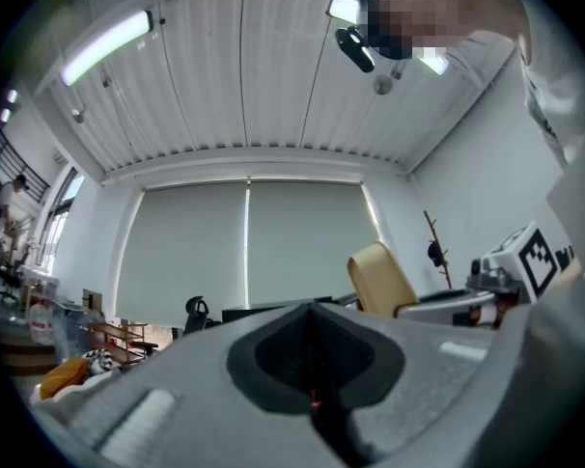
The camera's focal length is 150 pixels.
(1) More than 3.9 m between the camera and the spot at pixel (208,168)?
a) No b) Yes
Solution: a) No
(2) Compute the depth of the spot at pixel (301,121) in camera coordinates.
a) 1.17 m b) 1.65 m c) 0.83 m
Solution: b) 1.65 m
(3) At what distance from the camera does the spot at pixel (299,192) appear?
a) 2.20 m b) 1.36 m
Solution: a) 2.20 m
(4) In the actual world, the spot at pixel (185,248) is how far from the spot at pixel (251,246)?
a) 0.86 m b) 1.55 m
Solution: a) 0.86 m
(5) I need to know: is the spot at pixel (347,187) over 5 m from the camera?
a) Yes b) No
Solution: b) No
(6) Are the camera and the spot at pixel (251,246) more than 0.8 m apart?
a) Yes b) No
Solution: a) Yes
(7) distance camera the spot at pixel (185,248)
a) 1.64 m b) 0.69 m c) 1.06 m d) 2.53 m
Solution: a) 1.64 m
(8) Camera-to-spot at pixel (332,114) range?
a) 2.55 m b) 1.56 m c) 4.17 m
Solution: b) 1.56 m
